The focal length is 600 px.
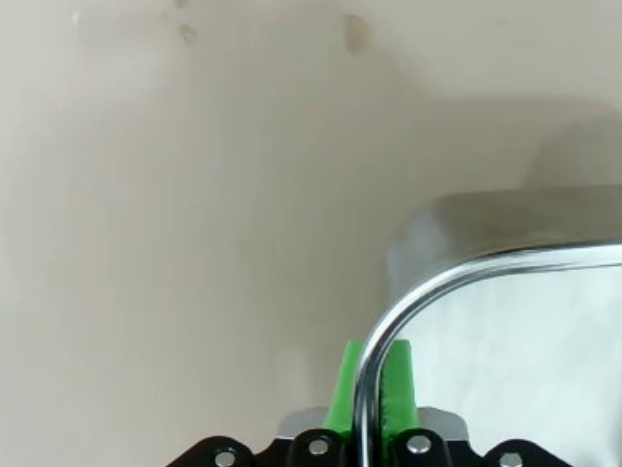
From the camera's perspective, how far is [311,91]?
192mm

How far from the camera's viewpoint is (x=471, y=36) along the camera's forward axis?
0.18 meters

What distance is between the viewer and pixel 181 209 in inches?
8.29

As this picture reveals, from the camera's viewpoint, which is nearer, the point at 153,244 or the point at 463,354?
the point at 463,354

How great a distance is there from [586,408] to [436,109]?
12.1cm

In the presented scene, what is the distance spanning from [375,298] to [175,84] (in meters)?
0.10

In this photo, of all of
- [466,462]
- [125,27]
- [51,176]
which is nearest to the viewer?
[466,462]

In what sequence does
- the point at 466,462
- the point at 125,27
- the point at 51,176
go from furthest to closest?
the point at 51,176 > the point at 125,27 > the point at 466,462

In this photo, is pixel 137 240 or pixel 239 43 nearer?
pixel 239 43

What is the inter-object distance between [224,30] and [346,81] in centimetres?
4.3

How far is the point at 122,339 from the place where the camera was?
234mm

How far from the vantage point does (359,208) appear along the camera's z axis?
207mm

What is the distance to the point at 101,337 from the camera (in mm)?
234

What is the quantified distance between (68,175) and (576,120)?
18.3 cm

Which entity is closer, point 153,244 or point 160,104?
point 160,104

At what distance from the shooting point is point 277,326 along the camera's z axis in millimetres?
227

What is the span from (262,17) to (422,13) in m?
0.05

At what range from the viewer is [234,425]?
0.25 metres

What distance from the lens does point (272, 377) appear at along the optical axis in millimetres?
237

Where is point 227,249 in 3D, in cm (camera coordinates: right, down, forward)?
(-3.0, 0.6, 21.5)

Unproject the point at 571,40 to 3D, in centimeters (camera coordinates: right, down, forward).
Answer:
(8.7, -6.5, 17.9)

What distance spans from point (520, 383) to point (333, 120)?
4.35 inches

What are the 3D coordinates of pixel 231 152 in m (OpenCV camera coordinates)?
(-0.027, -0.028, 0.201)
